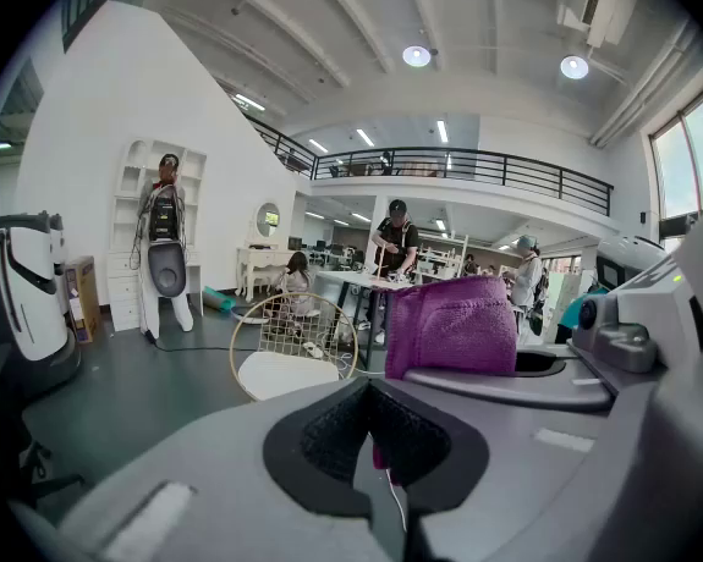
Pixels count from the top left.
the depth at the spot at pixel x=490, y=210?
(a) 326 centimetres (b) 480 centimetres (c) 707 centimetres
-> a
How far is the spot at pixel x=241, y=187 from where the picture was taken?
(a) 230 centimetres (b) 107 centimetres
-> a
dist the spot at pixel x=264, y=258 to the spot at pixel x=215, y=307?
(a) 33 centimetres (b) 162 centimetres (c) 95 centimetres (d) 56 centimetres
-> c
